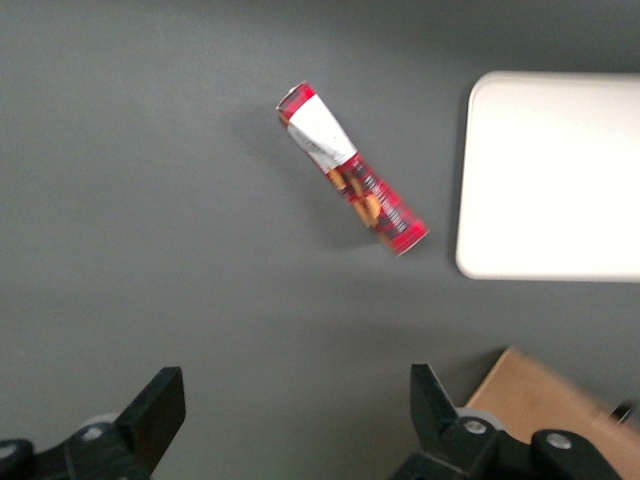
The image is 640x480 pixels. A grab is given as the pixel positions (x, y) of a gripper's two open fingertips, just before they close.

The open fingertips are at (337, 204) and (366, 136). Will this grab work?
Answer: Yes

